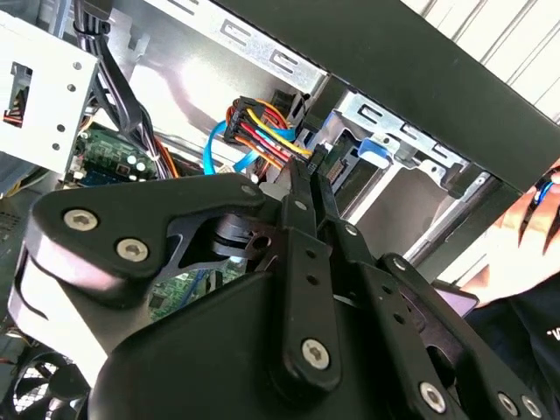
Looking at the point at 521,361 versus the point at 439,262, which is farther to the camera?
the point at 521,361

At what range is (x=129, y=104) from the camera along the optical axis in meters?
0.193

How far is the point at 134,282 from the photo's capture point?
2.60 inches

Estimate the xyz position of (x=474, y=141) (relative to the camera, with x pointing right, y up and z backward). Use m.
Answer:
(0.096, 0.033, -0.168)

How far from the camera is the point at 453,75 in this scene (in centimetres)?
14.9

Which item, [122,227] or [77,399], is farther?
[77,399]

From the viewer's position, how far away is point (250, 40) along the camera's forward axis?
137 millimetres

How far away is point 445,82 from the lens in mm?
151

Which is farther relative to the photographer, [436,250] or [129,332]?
[436,250]

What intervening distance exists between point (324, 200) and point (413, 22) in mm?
80

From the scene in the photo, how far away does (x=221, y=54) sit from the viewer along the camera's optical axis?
29.4 cm

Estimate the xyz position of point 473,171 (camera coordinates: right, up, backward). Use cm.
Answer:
(10.4, 1.9, -18.3)

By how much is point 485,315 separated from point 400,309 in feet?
2.056

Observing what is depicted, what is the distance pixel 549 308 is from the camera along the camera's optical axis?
495 mm

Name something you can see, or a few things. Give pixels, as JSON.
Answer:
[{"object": "light-blue cable", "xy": [208, 158]}]

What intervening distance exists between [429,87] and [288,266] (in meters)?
0.113

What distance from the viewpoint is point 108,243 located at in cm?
6.9

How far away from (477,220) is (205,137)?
0.242 meters
